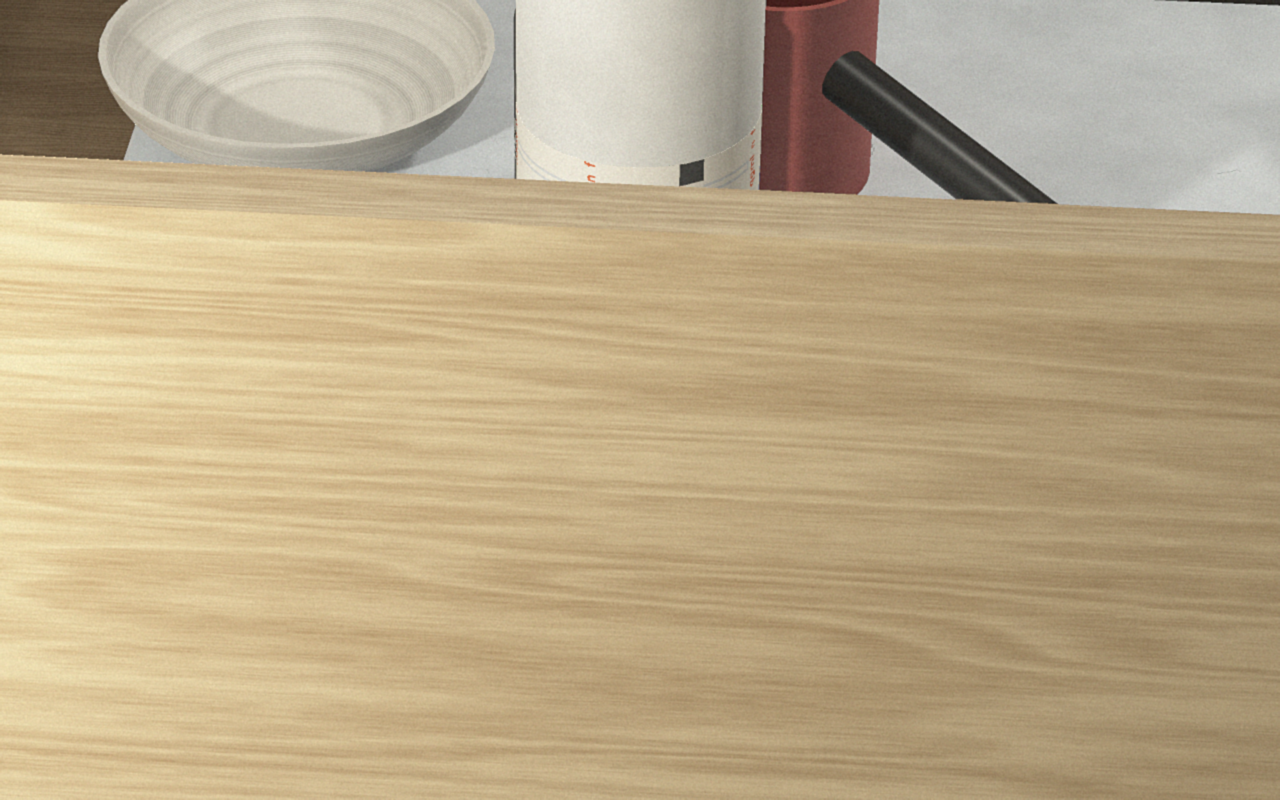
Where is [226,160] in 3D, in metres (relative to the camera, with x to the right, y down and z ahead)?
(-0.170, -0.098, 1.569)

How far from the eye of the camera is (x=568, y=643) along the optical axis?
0.957 meters

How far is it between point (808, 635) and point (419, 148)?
681 millimetres

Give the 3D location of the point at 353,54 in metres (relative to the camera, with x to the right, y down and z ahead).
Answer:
(-0.126, -0.152, 1.685)

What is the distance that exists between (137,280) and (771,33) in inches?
26.64

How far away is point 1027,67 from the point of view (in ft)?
5.581

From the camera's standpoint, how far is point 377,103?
1660 mm

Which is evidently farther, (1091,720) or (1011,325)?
(1091,720)

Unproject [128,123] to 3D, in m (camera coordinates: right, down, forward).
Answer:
(-0.436, -0.235, 3.256)

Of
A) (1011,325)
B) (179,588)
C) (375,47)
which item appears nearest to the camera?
(1011,325)

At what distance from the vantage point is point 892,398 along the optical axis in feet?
2.975

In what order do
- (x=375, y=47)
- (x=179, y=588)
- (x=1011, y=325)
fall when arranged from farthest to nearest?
(x=375, y=47)
(x=179, y=588)
(x=1011, y=325)

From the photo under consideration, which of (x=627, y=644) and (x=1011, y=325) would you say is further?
(x=627, y=644)

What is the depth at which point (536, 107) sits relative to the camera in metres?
1.343

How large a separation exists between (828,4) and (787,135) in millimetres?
61

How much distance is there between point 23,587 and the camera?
958 millimetres

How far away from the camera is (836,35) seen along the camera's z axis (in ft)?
5.095

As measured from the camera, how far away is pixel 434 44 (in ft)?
5.477

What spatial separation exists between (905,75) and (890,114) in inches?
10.04

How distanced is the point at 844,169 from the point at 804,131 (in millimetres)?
32

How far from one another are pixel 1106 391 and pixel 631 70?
0.441 meters

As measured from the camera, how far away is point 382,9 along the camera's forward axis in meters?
1.687
